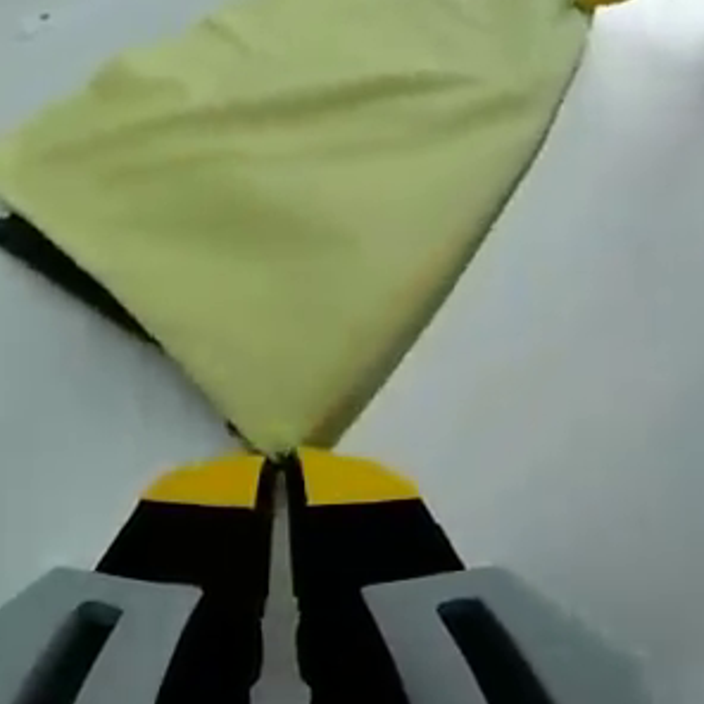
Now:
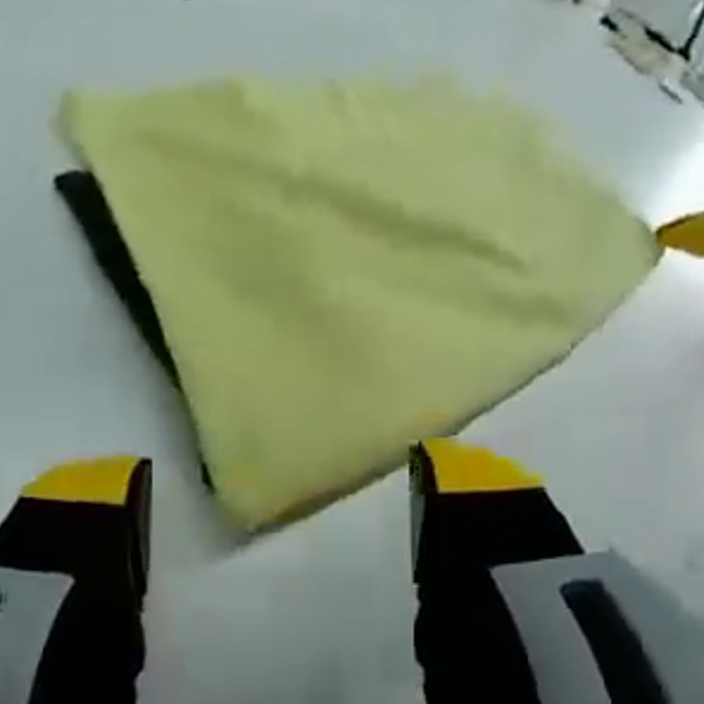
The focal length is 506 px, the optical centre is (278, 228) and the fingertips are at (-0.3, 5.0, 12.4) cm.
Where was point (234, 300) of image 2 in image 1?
[187, 249]
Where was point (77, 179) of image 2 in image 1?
[5, 224]
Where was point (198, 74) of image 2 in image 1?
[81, 77]
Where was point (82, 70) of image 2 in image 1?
out of view
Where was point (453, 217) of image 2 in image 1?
[375, 72]
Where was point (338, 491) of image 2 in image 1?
[371, 382]
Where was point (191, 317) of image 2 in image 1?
[153, 284]
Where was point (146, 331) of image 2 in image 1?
[120, 321]
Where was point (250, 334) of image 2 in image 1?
[216, 271]
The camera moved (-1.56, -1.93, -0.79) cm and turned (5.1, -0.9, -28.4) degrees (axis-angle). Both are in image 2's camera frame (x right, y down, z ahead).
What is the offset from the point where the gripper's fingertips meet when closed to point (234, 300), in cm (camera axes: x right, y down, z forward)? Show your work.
Same point in image 1: (187, 249)
Lens distortion: small
Corrected for the turn = (187, 249) rotated by (-5.1, 0.9, 28.4) degrees = (185, 248)
Shift in y = 248 − 300 = -52 px
Pixels from centre = 248 − 228 = 20 px
Depth = (focal length × move down − pixels from centre × move ahead) / shift = (506 × (-1.93) − 20 × (-0.79)) / (-52) = (-976.58 − (-15.8)) / (-52) = -960.78 / (-52) = 18.5 cm
Right of the camera = (x − centre x) × depth / focal length = (234 − 278) × 18.5 / 506 = -1.6 cm
Down from the camera = (y − centre y) × depth / focal length = (300 − 228) × 18.5 / 506 = 2.6 cm
From the fingertips = (right, down, depth) − fingertips = (-1.6, 2.6, 18.5) − (-0.3, 5.0, 12.4) = (-1.3, -2.4, 6.1) cm
If I closed now, would that point be between the fingertips? no
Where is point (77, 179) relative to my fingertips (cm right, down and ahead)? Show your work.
Same point in image 1: (5, 224)
Lens distortion: too large to triangulate
Estimated depth ≈ 21.1 cm
Right of the camera ≈ -8.9 cm
Down from the camera ≈ -2.2 cm
From the fingertips = (right, down, depth) − fingertips = (-8.9, -2.2, 21.1) − (-0.3, 5.0, 12.4) = (-8.6, -7.2, 8.7) cm
If I closed now, would that point be between the fingertips? no
